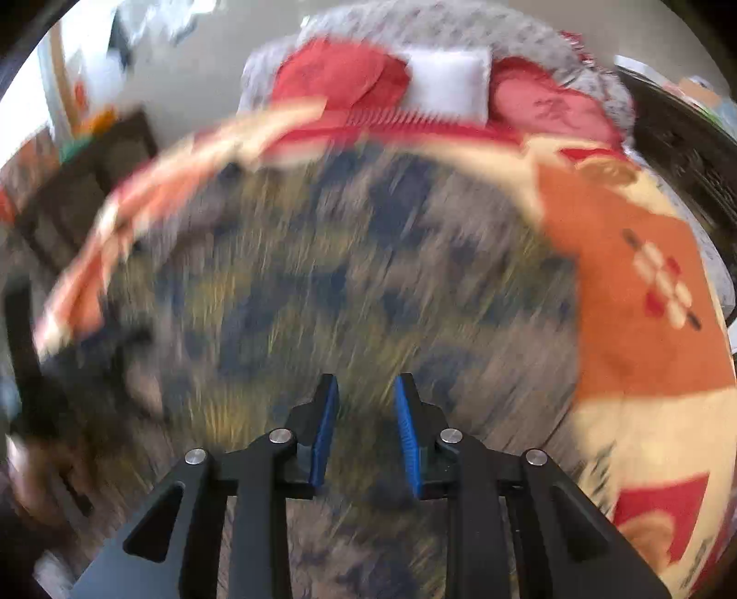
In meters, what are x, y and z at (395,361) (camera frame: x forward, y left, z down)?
(0.152, -0.014, 0.029)

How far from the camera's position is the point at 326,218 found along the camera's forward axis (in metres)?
0.207

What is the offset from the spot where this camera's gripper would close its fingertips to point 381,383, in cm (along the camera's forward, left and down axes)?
(1.8, -0.5, 0.3)

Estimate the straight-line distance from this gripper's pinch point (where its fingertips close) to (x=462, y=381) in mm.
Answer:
49

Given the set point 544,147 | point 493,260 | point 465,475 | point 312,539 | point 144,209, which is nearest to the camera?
point 465,475

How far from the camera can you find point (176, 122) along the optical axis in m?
1.017

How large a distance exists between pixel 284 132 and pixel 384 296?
0.307 m

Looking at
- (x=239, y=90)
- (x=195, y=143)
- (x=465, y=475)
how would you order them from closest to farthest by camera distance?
(x=465, y=475) → (x=195, y=143) → (x=239, y=90)

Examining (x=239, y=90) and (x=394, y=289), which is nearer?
(x=394, y=289)

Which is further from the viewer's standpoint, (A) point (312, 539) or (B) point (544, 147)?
(B) point (544, 147)

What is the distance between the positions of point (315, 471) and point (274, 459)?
12 millimetres

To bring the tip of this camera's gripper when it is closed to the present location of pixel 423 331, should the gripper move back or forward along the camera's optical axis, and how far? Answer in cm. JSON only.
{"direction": "forward", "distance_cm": 3.1}

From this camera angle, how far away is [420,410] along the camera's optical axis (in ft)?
0.304

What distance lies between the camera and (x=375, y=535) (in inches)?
4.18

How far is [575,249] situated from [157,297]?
1.199 feet

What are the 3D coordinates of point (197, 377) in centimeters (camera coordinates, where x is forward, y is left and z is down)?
(16.6, 11.9, 4.7)

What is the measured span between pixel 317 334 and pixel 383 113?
350mm

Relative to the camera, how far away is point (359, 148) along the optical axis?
20.9 cm

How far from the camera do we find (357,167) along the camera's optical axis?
0.205 metres

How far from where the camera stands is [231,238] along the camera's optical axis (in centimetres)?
23.0

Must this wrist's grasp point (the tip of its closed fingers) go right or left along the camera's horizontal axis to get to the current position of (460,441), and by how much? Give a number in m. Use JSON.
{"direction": "right", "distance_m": 0.026}

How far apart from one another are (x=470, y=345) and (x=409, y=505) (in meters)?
0.092

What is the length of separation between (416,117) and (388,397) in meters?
0.353

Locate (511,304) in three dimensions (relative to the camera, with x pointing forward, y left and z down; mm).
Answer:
(150, -82, -3)

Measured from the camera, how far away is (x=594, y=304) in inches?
6.44

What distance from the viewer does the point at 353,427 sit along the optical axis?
0.456 ft

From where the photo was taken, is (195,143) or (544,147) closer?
(544,147)
